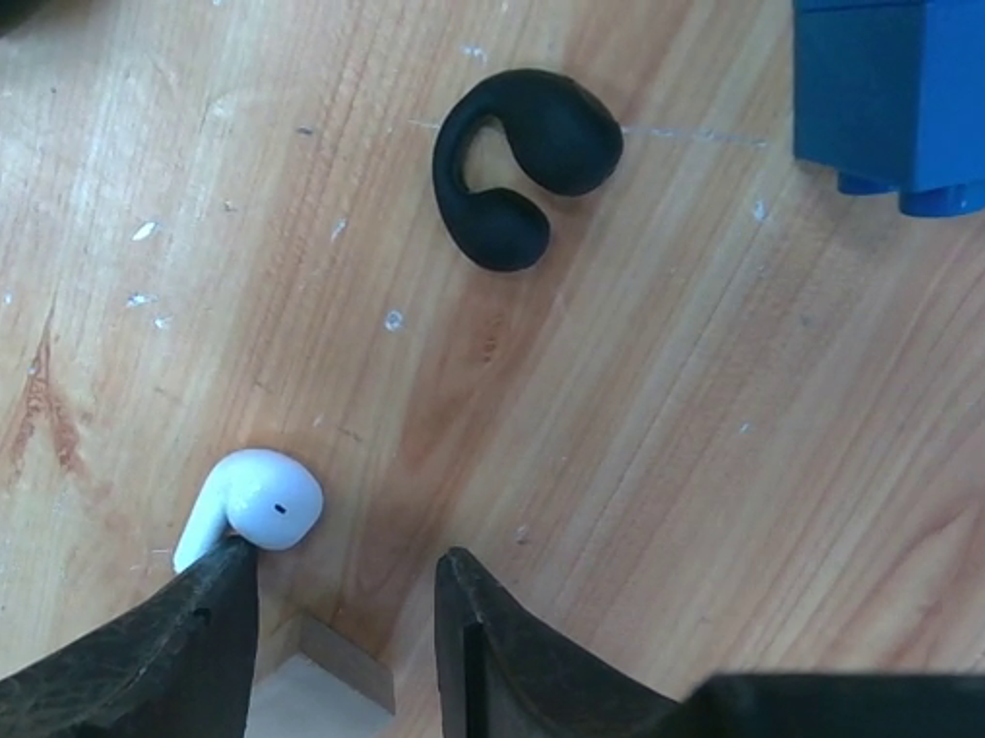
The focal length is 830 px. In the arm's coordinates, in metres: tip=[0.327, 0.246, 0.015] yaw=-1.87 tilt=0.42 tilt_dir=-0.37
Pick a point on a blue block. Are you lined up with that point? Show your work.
Blue block: at (956, 92)
Where the gripper would land: (342, 555)
Error right in the image ≈ 0.067 m
Error up in the image ≈ 0.078 m
Image right, in the arm's axes = (cos(yaw), sin(yaw)) = (cos(-1.87), sin(-1.87)) = (-0.295, -0.956)
Image up, in the arm's axes = (-sin(yaw), cos(yaw)) = (0.956, -0.295)
Move = error right · image right + error up · image up = 0.067 · (-0.295, -0.956) + 0.078 · (0.956, -0.295) = (0.055, -0.087) m
Target = tip + move = (0.327, 0.246) + (0.055, -0.087) = (0.382, 0.159) m
Distance to move = √(0.055² + (-0.087)²) = 0.103 m
Lined up (within 0.02 m)? 0.103 ≥ 0.02, so no
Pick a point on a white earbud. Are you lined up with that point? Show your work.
White earbud: at (260, 492)
Where the gripper would land: (342, 555)
Error right in the image ≈ -0.013 m
Error up in the image ≈ 0.016 m
Image right, in the arm's axes = (cos(yaw), sin(yaw)) = (cos(-1.87), sin(-1.87)) = (-0.295, -0.956)
Image up, in the arm's axes = (-sin(yaw), cos(yaw)) = (0.956, -0.295)
Move = error right · image right + error up · image up = -0.013 · (-0.295, -0.956) + 0.016 · (0.956, -0.295) = (0.019, 0.008) m
Target = tip + move = (0.327, 0.246) + (0.019, 0.008) = (0.346, 0.254) m
Distance to move = √(0.019² + 0.008²) = 0.021 m
Lined up (within 0.02 m)? 0.021 ≥ 0.02, so no
